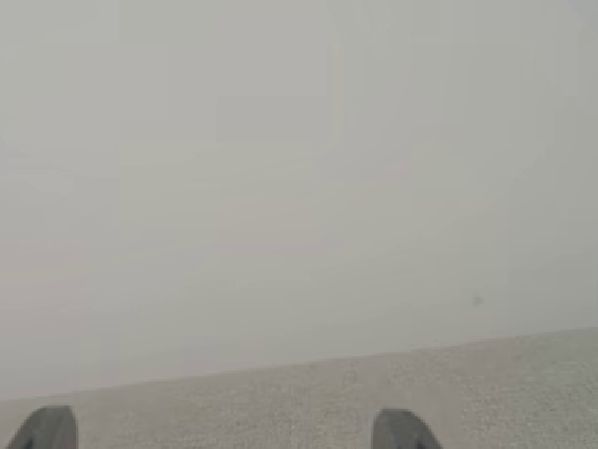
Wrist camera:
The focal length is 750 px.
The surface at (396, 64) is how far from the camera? 58.4 cm.
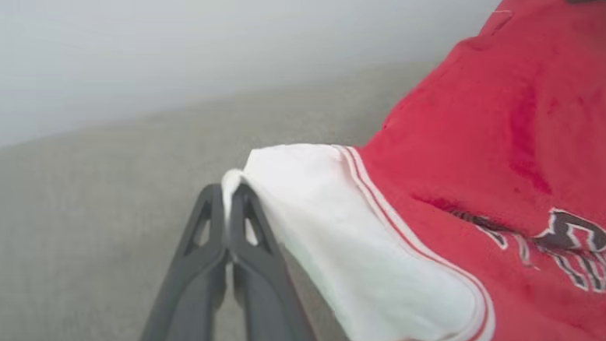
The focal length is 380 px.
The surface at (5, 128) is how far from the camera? 43.6 cm.
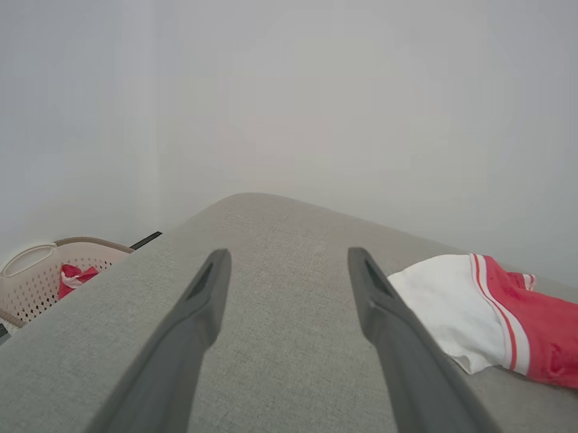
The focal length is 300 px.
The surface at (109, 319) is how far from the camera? 26.8 cm.
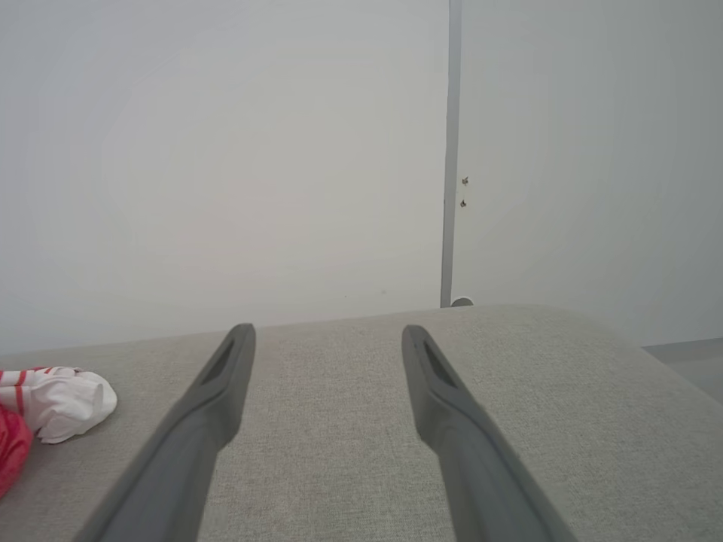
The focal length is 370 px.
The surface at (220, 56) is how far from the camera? 47.0 cm.
